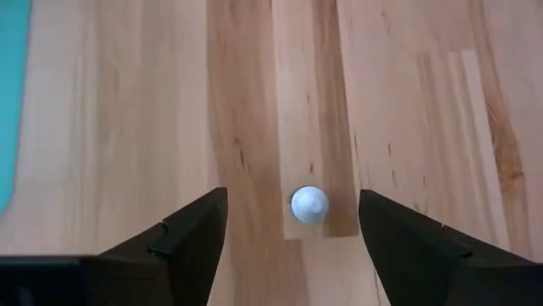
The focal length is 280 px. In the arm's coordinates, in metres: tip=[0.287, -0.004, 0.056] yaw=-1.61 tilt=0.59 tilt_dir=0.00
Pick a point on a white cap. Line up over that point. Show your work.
White cap: pixel (310, 200)
Spot straight below the gripper: (296, 206)
Gap right in the image: about 0.006 m
Gap up in the image: about 0.002 m
Image right, in the arm's axes = (cos(yaw), sin(yaw)) = (cos(-1.61), sin(-1.61)) = (-0.039, -0.999)
Image up, in the arm's axes = (-sin(yaw), cos(yaw)) = (0.999, -0.039)
Move = gap right * image right + gap up * image up = 0.006 * (-0.039, -0.999) + 0.002 * (0.999, -0.039) = (0.002, -0.006) m
Target = tip + move = (0.287, -0.004) + (0.002, -0.006) = (0.289, -0.010) m
Distance to move = sqrt(0.002^2 + (-0.006)^2) = 0.006 m
Lined up to begin with (within 0.02 m)? 0.006 < 0.02, so yes
